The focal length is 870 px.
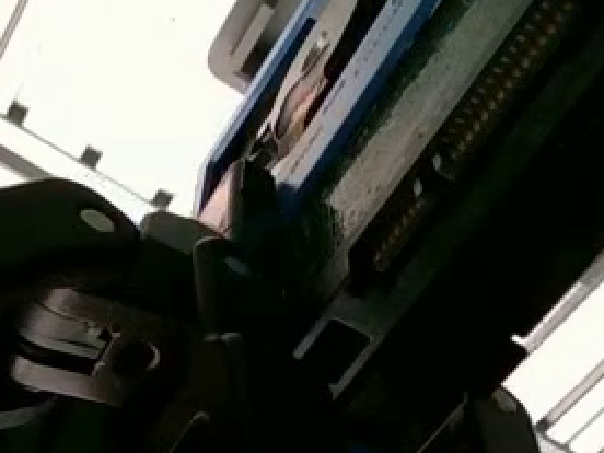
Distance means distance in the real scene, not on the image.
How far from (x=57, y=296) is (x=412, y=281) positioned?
48mm

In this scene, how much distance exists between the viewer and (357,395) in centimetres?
12.6

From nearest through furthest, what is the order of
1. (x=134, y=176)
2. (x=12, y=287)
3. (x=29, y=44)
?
(x=12, y=287) < (x=29, y=44) < (x=134, y=176)

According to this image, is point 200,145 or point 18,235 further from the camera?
point 200,145

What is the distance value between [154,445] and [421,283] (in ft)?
0.143

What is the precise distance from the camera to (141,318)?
0.110 metres

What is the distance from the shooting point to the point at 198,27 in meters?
0.392

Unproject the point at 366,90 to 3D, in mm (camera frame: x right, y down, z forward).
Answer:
(10, -22, 144)

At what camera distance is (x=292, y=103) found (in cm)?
18.5

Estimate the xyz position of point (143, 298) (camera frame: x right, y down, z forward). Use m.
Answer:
(-0.021, 0.010, 0.114)

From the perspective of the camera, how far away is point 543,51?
0.112 meters

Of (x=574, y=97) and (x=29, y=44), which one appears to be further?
(x=29, y=44)

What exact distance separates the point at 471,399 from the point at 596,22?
53mm

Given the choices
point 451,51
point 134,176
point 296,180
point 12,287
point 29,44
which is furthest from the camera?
point 134,176

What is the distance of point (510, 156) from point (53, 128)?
0.334 meters

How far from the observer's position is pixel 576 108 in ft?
0.365

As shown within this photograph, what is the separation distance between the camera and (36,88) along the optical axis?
15.99 inches

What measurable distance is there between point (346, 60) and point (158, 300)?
0.238ft

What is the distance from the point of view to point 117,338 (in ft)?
0.357

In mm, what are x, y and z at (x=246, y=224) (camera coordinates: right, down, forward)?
(-10, 0, 150)

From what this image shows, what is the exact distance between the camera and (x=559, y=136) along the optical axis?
11.3 centimetres

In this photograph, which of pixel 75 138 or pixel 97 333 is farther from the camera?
pixel 75 138
